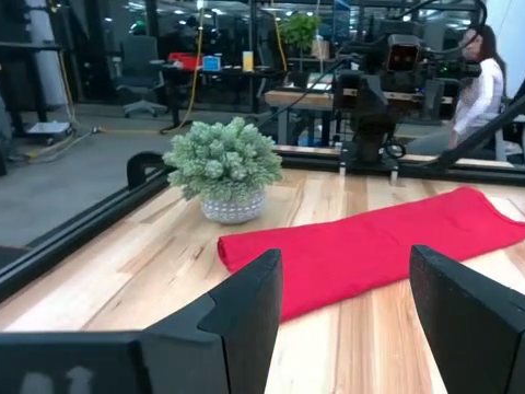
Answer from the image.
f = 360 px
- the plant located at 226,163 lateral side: left
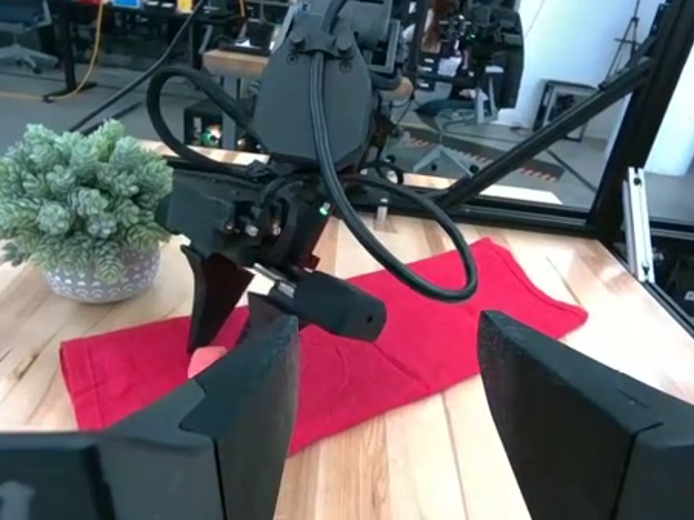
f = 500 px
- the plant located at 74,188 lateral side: left
